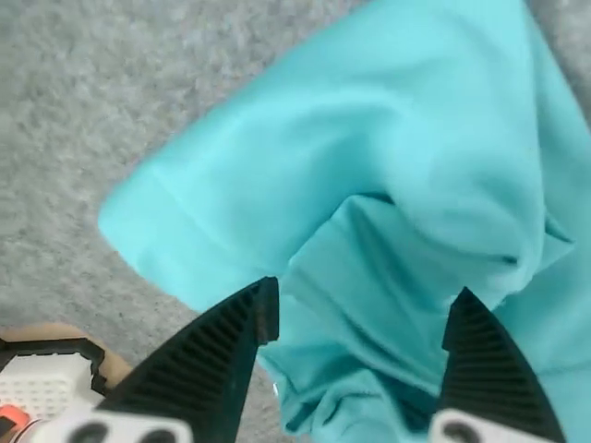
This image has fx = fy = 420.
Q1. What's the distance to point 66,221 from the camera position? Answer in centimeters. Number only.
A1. 18.4

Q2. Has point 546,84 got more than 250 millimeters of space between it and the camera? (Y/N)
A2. N

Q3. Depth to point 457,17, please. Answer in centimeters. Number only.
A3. 11.5

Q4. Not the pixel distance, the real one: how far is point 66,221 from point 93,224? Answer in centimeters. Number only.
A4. 1.3

